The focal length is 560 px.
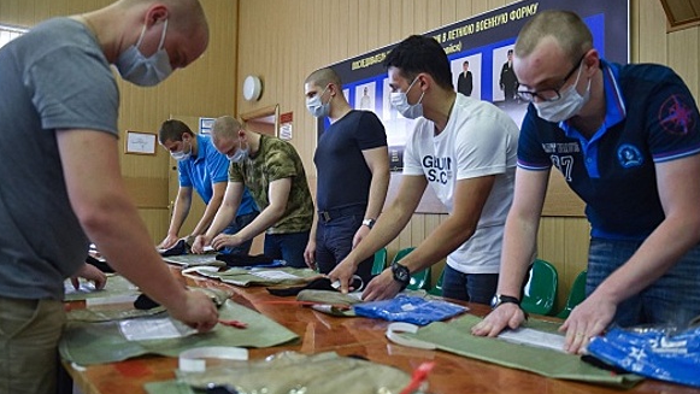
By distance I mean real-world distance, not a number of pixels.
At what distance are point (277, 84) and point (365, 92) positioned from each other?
5.17ft

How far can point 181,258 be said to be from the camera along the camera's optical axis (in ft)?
8.73

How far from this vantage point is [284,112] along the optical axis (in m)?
5.53

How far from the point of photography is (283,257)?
9.57ft

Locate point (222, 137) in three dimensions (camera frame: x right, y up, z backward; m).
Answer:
(-0.68, 0.31, -2.97)

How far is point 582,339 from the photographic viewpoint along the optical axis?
1.06 metres

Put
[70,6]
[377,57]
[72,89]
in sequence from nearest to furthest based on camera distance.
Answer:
[72,89] < [377,57] < [70,6]

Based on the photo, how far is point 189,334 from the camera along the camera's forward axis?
1143mm

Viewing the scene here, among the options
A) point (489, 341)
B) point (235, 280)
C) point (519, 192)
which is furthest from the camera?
point (235, 280)

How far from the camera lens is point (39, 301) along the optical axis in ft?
3.44

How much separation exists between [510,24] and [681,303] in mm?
2336

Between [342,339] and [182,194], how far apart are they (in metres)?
3.05

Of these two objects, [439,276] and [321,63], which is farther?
[321,63]

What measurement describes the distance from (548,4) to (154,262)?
8.90 ft

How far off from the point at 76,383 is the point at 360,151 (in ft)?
6.01

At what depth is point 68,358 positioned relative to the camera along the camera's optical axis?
3.25 ft

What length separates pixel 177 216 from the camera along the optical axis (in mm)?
3890

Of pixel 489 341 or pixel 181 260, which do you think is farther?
pixel 181 260

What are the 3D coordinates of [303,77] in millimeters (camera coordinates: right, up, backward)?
(-442, 1122, -5291)

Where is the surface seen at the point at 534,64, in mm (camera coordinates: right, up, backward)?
(411, 295, -1254)

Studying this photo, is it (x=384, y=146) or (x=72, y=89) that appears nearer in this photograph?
(x=72, y=89)

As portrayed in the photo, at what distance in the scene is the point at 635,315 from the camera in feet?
4.31

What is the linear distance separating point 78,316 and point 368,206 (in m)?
1.44
